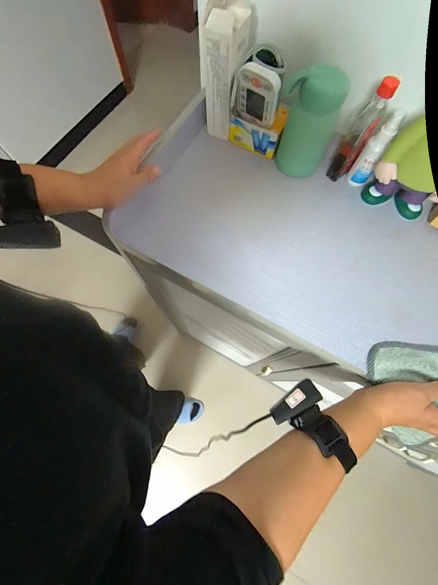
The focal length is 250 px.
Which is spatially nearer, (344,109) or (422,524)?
(344,109)

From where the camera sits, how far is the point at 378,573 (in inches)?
41.88

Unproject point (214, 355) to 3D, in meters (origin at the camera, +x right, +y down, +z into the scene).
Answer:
(-0.025, 0.314, 1.280)

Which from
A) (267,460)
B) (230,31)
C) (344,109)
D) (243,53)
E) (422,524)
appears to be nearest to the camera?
(267,460)

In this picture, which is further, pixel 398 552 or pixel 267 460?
pixel 398 552

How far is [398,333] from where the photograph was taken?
0.362 meters

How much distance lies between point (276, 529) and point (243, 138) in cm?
53.6

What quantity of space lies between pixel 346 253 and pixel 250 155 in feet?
0.808

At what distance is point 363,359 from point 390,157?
0.918ft

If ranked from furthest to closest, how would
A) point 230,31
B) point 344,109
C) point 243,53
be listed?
point 344,109, point 243,53, point 230,31

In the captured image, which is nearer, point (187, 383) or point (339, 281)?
point (339, 281)

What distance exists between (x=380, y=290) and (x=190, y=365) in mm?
1038

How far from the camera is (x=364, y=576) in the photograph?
1.082 metres

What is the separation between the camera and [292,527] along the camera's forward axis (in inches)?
9.40

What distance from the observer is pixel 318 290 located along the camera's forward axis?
1.261 ft

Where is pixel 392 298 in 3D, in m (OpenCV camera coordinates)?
(0.260, 0.010, 0.382)

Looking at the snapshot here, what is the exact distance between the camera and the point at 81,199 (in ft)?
1.104

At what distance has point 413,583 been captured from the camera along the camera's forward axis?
3.180 feet

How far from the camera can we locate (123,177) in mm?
351

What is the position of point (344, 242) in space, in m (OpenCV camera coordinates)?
(0.202, -0.080, 0.410)

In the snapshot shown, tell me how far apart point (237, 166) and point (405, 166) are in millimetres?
259

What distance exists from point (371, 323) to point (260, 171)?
31.3cm

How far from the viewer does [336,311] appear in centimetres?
37.5
